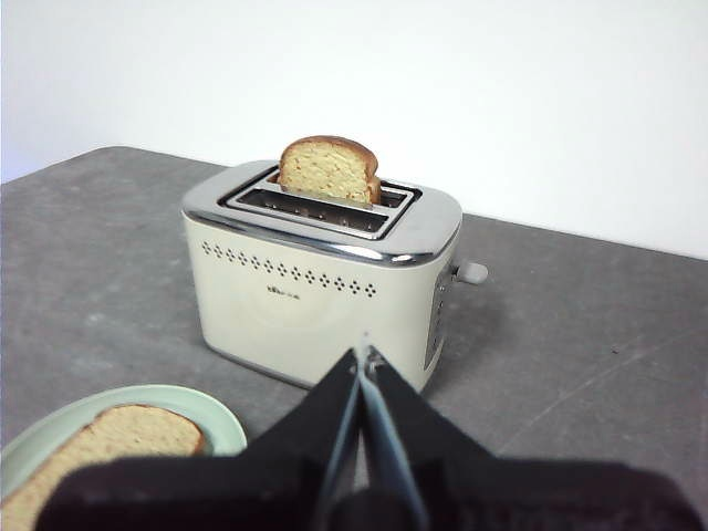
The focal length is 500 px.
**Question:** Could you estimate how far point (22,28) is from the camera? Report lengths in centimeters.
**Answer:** 100 centimeters

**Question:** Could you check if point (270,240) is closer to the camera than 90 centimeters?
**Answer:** yes

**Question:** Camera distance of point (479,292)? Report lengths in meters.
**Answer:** 0.66 meters

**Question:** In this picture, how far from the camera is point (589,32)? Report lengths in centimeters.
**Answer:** 67 centimeters

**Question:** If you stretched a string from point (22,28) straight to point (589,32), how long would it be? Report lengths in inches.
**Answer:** 42 inches

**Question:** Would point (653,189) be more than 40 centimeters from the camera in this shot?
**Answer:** yes

